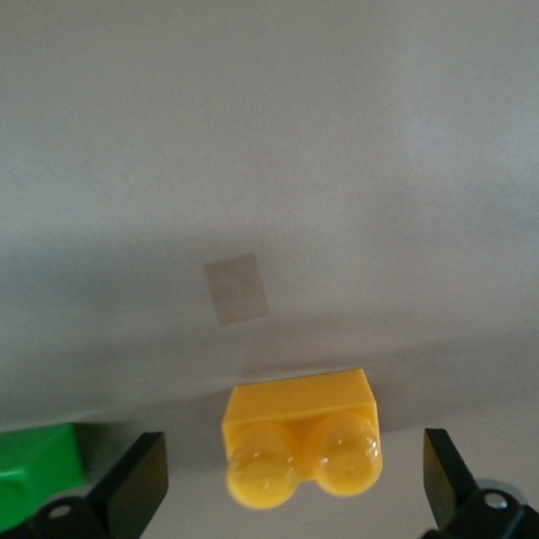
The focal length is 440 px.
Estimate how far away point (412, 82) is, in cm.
19.4
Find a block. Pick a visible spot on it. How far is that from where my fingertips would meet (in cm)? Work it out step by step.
Where the fingertips would meet: at (297, 438), depth: about 16.4 cm
Block: at (292, 431), depth: about 17.0 cm
Ahead = object depth - fingertip depth = 17.0 - 16.4 = 0.6 cm
Right of the fingertips: about -0.2 cm
Down from the fingertips: about -0.1 cm
Total distance = sqrt(ahead^2 + right^2 + down^2) = sqrt(0.6^2 + (-0.2)^2 + (-0.1)^2) = 0.6 cm
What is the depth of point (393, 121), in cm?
19.5
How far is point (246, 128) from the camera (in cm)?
19.0
